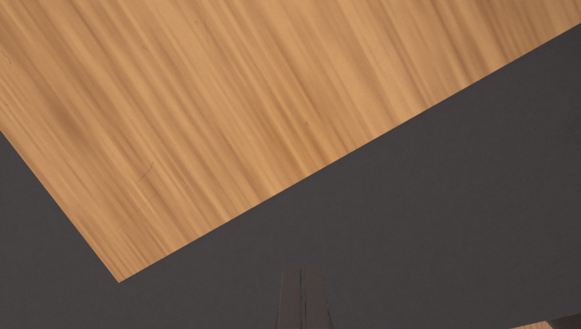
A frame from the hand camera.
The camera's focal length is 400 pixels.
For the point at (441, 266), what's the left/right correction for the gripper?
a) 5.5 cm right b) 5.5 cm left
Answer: a)
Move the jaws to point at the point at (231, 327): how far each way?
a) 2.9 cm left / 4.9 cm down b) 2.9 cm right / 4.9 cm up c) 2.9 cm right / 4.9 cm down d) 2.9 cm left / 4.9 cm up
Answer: a)
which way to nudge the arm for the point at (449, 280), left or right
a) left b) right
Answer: b)
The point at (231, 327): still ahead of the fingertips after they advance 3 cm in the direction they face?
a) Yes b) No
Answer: a)
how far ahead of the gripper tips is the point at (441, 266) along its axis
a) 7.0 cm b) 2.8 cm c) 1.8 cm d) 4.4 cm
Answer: d)
